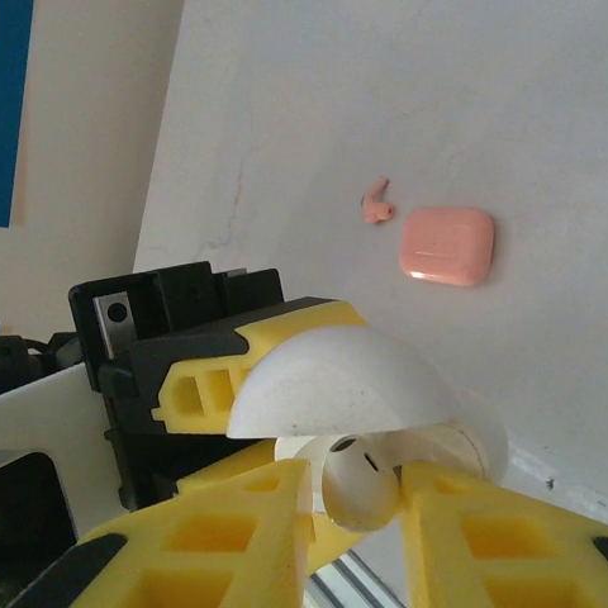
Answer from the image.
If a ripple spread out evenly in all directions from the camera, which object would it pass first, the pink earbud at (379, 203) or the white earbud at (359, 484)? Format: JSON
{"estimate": "the white earbud"}

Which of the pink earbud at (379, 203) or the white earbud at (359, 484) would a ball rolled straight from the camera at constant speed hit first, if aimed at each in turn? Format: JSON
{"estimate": "the white earbud"}

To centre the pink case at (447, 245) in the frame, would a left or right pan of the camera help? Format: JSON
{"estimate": "right"}

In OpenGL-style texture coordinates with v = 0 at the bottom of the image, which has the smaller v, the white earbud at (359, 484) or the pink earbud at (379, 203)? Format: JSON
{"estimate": "the white earbud"}

